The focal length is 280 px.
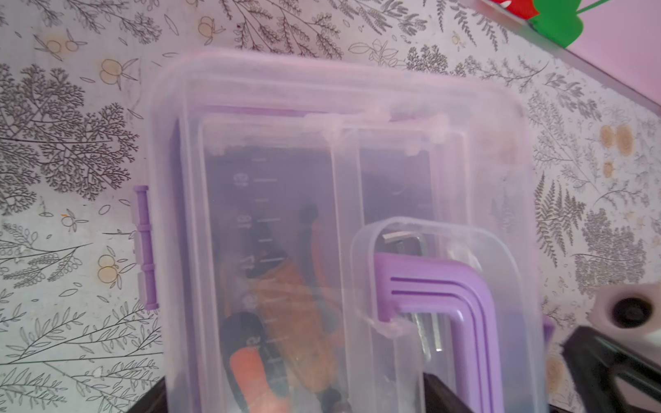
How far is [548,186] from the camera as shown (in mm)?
344

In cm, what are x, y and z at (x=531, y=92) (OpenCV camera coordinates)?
(21.9, -11.5, 34.3)

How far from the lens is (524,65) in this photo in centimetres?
34.1

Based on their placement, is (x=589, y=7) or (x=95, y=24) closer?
(x=95, y=24)

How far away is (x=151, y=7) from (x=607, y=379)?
0.293 m

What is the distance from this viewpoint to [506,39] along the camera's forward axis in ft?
1.090

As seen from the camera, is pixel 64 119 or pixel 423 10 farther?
pixel 423 10

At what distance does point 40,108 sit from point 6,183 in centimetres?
4.5

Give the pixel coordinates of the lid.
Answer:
[323,187]

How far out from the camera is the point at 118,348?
0.499ft

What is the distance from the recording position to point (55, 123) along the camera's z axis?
15.2 centimetres

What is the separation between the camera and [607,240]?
386 mm

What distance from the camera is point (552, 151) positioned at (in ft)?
1.153

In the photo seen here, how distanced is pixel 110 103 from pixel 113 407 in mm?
179

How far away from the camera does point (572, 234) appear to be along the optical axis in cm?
35.6

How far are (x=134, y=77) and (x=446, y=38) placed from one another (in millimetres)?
276

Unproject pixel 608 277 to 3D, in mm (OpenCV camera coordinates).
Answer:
(345, 86, 380)

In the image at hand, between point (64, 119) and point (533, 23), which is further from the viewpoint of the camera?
point (533, 23)
